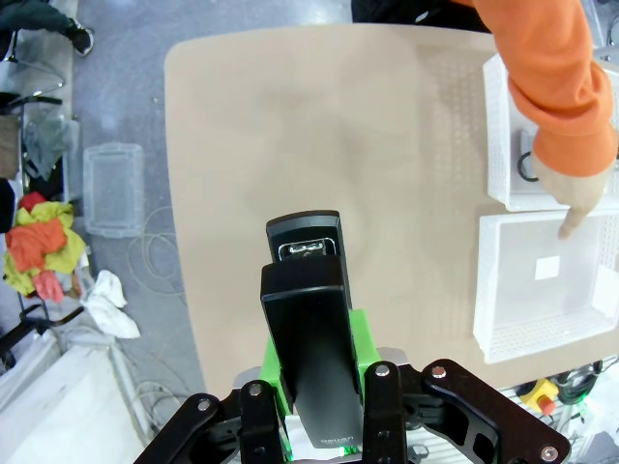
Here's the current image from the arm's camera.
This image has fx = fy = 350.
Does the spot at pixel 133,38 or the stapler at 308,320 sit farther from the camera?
The spot at pixel 133,38 is the more distant one.
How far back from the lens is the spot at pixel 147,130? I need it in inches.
Roughly 48.9 in.
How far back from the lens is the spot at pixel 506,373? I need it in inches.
Somewhere near 22.1 in.
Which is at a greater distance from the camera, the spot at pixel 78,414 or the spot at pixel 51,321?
The spot at pixel 51,321, by depth.
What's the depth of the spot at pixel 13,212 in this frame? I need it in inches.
It's roughly 42.8 in from the lens.
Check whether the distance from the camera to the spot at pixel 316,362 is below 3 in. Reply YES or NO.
NO
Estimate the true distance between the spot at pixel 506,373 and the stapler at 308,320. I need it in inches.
It's about 25.0 in.
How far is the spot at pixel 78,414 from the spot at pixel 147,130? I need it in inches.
Around 49.8 in.
